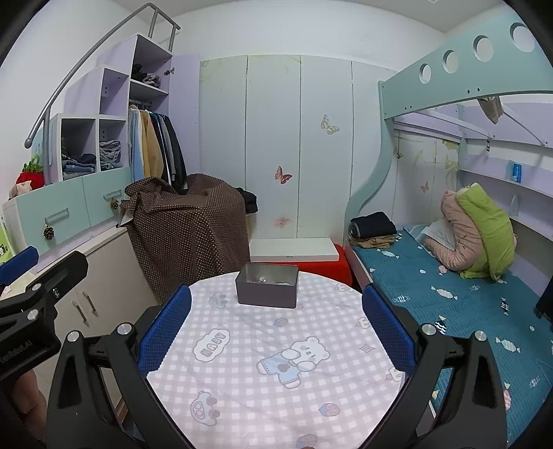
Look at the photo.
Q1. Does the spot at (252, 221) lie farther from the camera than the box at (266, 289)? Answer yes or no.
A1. yes

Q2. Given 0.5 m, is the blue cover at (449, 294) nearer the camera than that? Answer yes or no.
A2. no

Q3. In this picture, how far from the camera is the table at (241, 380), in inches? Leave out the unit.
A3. 11.4

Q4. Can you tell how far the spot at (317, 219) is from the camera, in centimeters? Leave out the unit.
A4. 162.9

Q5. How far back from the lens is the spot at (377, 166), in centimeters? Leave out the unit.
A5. 144.7

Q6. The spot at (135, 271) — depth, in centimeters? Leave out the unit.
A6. 91.8

